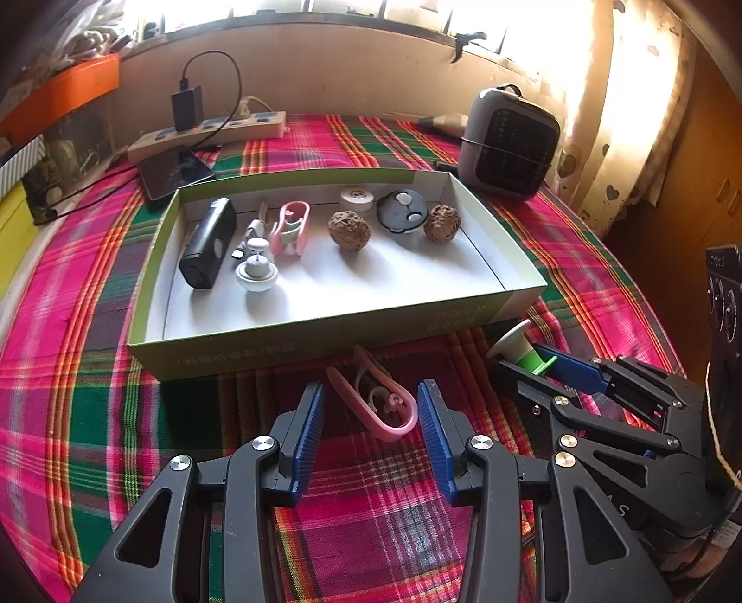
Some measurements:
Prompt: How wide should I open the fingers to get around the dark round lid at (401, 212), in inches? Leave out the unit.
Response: 1.6

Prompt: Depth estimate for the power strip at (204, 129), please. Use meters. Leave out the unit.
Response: 0.290

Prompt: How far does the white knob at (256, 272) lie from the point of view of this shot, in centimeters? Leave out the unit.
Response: 15.4

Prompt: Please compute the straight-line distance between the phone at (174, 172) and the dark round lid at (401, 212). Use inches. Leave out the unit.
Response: 10.1

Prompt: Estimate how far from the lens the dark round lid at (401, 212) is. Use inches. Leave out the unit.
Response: 8.5

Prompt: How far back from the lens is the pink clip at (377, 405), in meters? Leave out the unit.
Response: 0.131

